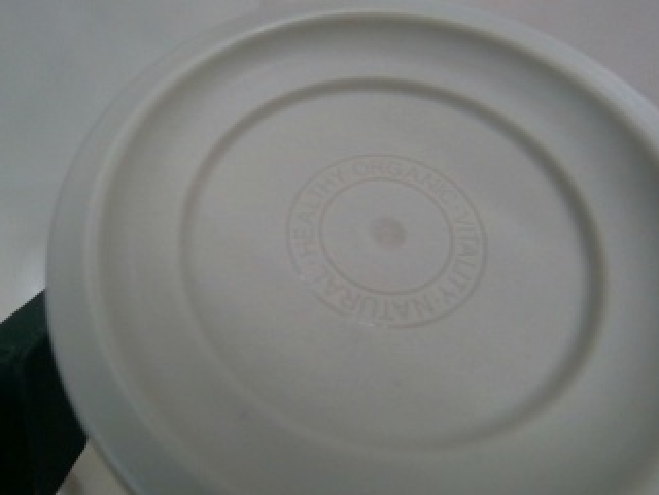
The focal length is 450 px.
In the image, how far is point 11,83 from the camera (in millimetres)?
105

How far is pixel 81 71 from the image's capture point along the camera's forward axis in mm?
119

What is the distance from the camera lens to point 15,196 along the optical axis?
122 millimetres

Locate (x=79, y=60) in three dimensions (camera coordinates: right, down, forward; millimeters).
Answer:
(-68, -51, 117)

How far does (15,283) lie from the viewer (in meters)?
0.130

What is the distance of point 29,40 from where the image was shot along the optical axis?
104mm

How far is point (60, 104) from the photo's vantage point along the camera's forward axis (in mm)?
119

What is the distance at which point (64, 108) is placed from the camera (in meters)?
0.121

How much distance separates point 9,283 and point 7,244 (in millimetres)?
12

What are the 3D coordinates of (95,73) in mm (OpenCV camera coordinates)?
(-67, -50, 123)

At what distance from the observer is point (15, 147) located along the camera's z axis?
115 millimetres

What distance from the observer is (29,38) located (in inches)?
4.08

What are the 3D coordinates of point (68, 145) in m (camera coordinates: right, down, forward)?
(-0.077, -0.030, 0.127)
